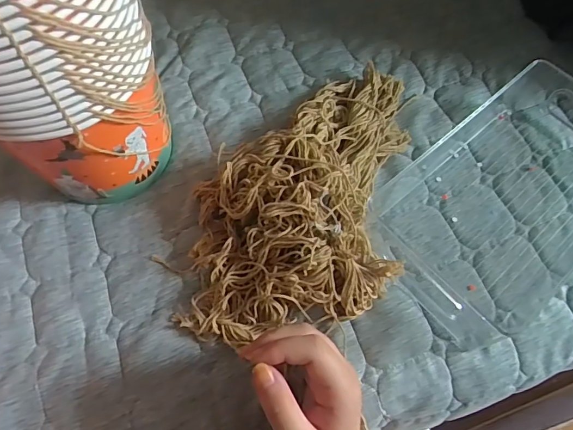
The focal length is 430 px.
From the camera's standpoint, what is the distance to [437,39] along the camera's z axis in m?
0.529

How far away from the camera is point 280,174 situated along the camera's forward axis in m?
0.382

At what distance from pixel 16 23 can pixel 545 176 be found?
470mm

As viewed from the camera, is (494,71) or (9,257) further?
(494,71)

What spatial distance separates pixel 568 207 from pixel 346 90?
26.0 cm

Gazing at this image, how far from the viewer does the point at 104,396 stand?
0.356 m

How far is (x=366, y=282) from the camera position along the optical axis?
37.1 centimetres

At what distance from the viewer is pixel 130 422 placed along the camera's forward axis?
1.143 ft

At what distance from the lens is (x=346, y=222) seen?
0.385 metres

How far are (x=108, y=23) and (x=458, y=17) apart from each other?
0.443 meters

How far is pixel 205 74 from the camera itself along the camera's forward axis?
503 millimetres

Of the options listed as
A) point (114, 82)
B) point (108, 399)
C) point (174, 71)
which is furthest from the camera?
point (174, 71)

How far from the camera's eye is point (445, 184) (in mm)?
439

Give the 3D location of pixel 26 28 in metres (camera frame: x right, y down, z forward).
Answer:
(-0.146, -0.105, 0.247)

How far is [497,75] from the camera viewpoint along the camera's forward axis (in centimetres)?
49.0

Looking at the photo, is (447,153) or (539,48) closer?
(447,153)

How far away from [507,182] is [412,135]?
0.110 meters

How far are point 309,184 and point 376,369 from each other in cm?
16.7

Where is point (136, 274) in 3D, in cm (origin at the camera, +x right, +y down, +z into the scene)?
(-13.8, 5.4, 40.2)

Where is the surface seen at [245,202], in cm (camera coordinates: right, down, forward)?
(-3.6, -1.1, 38.1)

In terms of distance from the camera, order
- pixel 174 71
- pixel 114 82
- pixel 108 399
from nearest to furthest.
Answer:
pixel 114 82, pixel 108 399, pixel 174 71

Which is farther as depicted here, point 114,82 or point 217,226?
point 217,226

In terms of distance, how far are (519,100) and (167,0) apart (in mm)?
448
